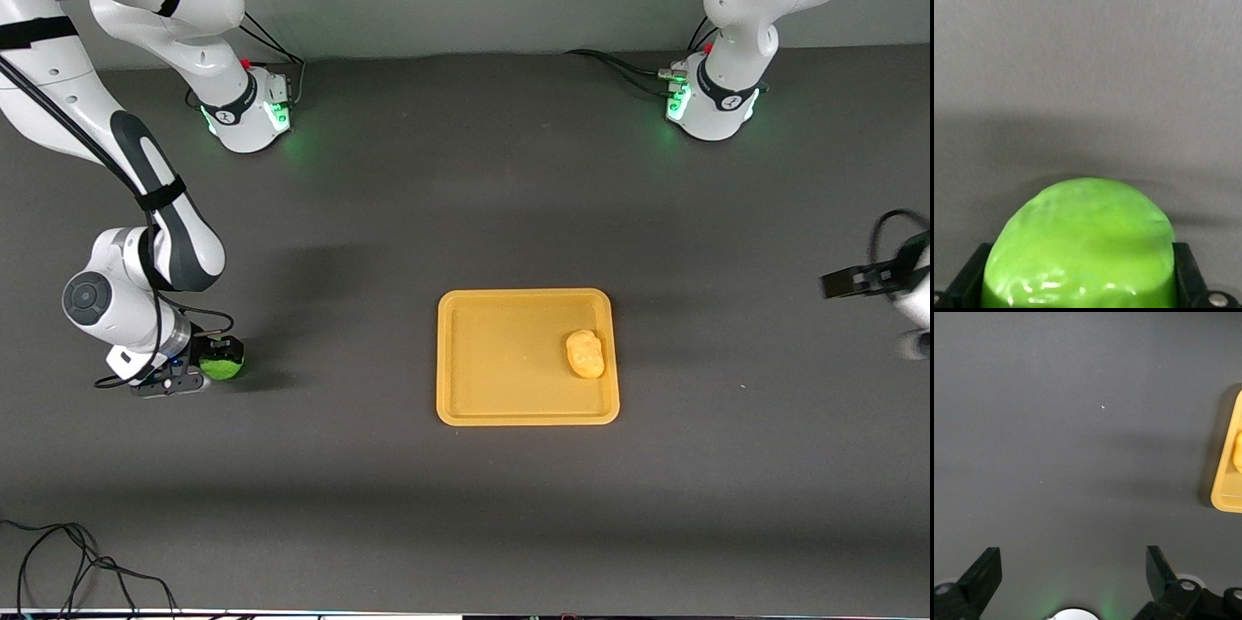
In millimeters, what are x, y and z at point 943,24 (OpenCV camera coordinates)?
(-61, -54, 162)

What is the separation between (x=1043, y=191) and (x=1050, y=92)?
0.140ft

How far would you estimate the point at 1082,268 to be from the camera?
4.76 inches

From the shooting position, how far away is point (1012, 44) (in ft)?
0.530

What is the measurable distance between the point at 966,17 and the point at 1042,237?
0.317 feet

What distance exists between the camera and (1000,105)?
6.61 inches

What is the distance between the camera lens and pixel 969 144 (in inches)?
6.80

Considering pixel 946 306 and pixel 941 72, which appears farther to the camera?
pixel 941 72

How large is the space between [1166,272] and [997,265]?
5.5cm

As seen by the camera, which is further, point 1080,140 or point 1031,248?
point 1080,140

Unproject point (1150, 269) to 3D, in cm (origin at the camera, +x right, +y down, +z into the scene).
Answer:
(2.0, 3.7, 12.6)

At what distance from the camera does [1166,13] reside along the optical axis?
0.154 m

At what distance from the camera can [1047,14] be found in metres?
0.158

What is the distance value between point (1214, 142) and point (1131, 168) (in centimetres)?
3.7

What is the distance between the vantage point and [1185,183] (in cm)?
17.0

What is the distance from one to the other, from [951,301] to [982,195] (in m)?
0.063

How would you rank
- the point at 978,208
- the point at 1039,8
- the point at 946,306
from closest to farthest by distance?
the point at 946,306 < the point at 1039,8 < the point at 978,208

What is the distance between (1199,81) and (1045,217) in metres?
0.084

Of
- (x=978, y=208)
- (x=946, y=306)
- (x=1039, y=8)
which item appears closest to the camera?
(x=946, y=306)

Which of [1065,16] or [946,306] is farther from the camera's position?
[1065,16]

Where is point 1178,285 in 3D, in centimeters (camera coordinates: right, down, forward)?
(3.0, 4.3, 13.1)

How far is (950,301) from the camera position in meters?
0.119

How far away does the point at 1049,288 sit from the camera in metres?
0.119
